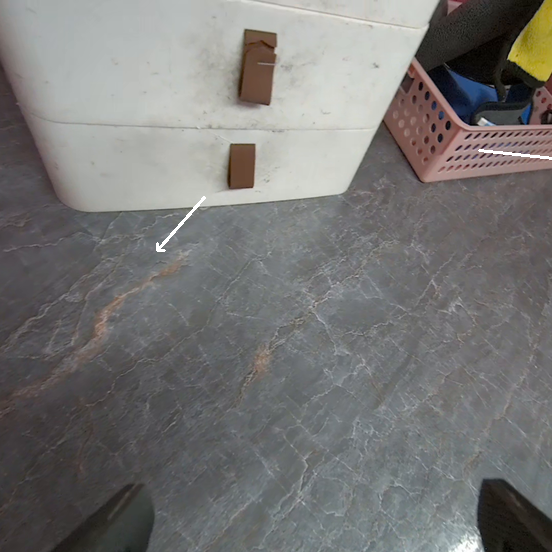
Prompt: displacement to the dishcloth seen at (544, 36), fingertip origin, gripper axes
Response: 22.5cm right; 15.5cm up; 34.7cm forward

